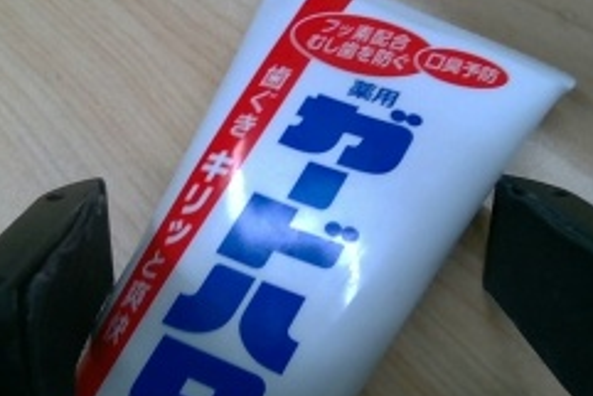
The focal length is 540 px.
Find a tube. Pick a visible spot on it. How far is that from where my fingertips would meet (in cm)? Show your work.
Where the fingertips would meet: pixel (297, 200), depth ≈ 11.2 cm
Tube: pixel (313, 158), depth ≈ 9.5 cm
Forward = object depth − fingertip depth = 9.5 − 11.2 = -1.7 cm
Right of the fingertips ≈ 0.2 cm
Down from the fingertips ≈ -0.8 cm
Total distance = √(forward² + right² + down²) = √((-1.7)² + 0.2² + (-0.8)²) = 1.9 cm
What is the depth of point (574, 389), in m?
0.071
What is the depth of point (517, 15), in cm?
11.2
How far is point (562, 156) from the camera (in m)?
0.106
